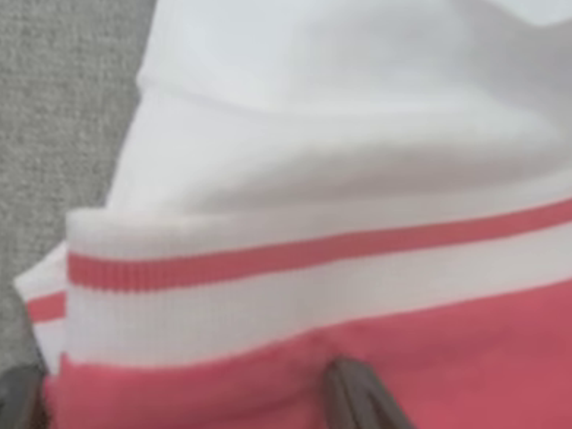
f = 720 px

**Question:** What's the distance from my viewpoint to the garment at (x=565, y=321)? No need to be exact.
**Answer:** 11 cm

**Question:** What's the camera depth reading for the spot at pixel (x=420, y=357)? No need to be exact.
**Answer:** 11 cm

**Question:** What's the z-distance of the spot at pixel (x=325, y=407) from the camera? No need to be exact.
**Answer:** 10 cm

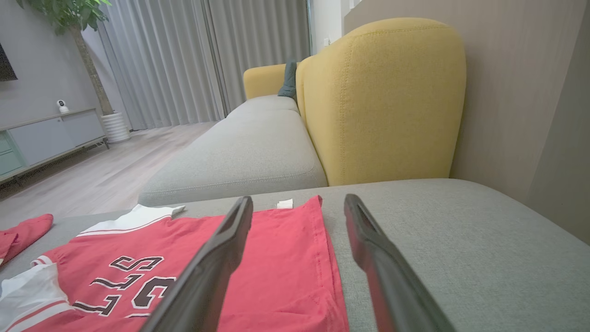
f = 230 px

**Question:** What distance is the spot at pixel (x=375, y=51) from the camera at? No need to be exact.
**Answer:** 46 cm

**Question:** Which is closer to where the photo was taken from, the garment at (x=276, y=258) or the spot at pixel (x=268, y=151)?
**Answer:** the garment at (x=276, y=258)

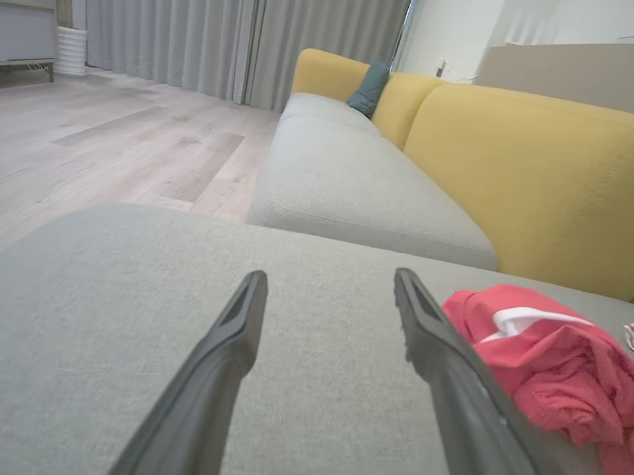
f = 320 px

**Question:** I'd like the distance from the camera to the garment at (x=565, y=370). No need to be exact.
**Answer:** 21 cm

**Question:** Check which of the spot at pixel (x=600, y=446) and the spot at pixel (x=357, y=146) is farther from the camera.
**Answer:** the spot at pixel (x=357, y=146)

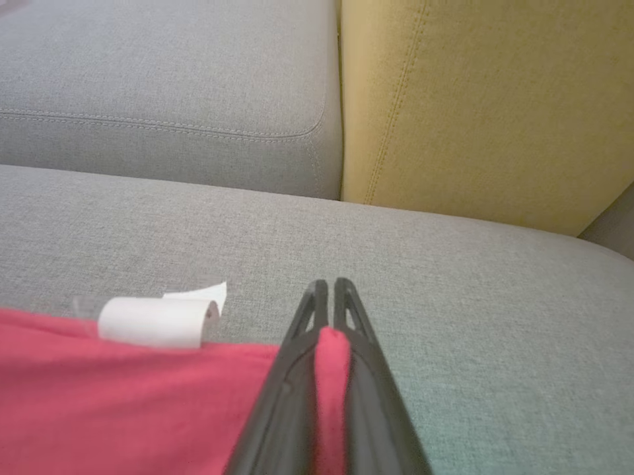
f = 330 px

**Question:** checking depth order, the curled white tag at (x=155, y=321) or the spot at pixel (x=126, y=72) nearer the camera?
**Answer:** the curled white tag at (x=155, y=321)

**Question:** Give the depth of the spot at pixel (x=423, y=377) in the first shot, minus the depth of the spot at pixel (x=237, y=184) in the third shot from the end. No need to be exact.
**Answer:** -52 cm

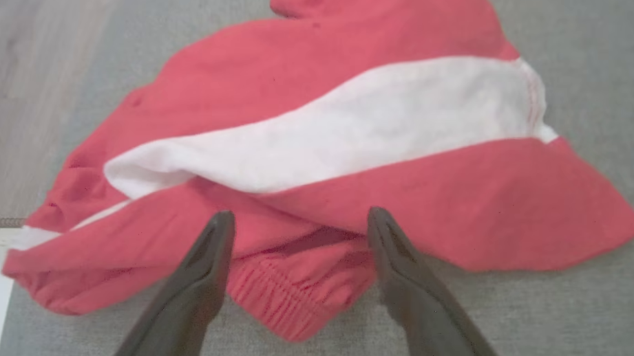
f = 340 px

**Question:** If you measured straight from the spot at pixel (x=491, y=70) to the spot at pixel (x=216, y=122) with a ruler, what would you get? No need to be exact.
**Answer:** 11 cm

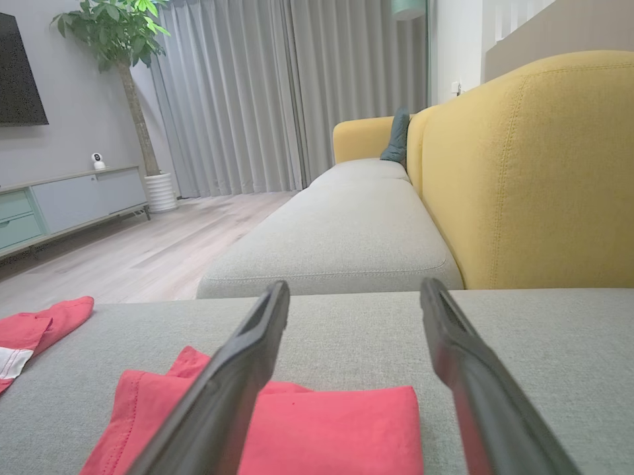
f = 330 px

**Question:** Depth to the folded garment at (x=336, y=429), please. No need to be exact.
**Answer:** 20 cm

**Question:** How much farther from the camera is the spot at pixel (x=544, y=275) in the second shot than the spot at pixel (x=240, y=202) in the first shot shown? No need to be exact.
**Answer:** 13 cm

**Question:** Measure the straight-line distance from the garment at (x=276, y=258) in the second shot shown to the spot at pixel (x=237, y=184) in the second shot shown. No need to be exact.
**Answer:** 39 cm

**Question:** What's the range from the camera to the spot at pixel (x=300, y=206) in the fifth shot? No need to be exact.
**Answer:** 11 cm

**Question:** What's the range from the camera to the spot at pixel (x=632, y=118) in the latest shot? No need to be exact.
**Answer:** 41 cm

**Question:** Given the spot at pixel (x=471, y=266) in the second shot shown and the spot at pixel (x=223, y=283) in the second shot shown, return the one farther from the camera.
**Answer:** the spot at pixel (x=471, y=266) in the second shot shown

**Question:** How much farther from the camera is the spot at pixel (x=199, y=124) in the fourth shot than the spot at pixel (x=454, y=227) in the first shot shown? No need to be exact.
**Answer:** 26 cm

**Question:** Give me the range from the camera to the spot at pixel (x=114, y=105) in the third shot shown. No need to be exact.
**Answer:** 222 cm

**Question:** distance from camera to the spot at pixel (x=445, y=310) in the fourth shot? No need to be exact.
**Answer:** 19 cm

